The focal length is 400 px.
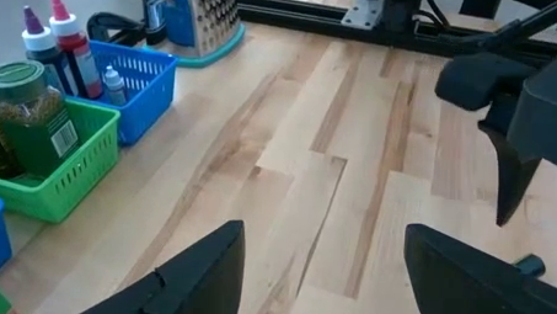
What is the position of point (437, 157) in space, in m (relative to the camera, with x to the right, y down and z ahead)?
(0.171, 0.000, 0.424)

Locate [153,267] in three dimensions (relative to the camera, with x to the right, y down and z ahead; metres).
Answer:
(-0.100, 0.089, 0.319)

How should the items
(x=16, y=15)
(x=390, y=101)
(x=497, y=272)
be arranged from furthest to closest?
(x=16, y=15), (x=390, y=101), (x=497, y=272)

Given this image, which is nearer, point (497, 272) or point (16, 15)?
point (497, 272)

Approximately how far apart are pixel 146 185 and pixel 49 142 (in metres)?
0.09

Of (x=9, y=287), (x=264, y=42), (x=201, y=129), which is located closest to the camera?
(x=9, y=287)

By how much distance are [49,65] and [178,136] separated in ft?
0.49

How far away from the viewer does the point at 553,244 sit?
0.34 meters

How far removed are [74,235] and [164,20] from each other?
333mm

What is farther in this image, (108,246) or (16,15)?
(16,15)

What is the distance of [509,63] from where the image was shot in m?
0.26

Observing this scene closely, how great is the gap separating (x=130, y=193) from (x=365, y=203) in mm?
222

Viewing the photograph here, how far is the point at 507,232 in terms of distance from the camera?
0.35m

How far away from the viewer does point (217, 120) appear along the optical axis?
0.47 m

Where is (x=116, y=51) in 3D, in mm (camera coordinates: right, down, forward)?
(-193, -125, 481)

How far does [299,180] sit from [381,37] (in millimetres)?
329

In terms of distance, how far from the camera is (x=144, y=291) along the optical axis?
0.220 feet

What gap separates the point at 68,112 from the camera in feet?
1.21

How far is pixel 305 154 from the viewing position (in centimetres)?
42.4

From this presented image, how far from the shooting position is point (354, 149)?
431 mm

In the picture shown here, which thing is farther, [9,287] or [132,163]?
[132,163]

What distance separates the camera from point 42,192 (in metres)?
0.31

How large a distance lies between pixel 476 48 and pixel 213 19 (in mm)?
380
